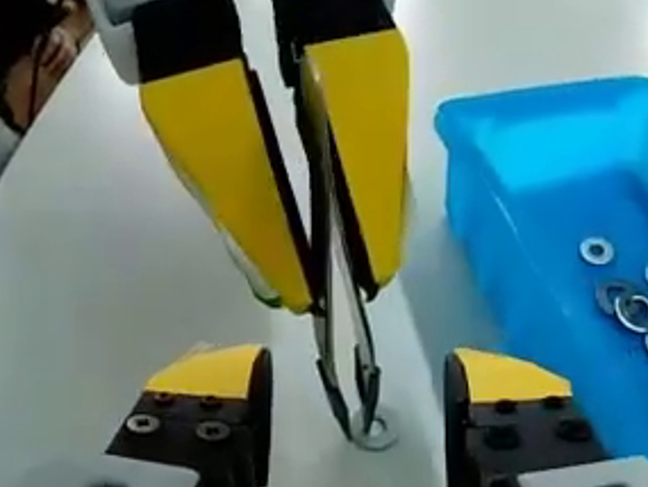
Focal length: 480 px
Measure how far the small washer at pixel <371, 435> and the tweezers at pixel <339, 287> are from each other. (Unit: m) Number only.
0.080
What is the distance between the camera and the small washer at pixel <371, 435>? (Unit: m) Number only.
0.145
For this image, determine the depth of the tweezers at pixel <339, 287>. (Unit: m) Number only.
0.086
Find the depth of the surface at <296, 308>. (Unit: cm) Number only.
8.0
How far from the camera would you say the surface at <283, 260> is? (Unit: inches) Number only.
3.1
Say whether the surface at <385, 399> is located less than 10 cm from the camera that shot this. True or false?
false
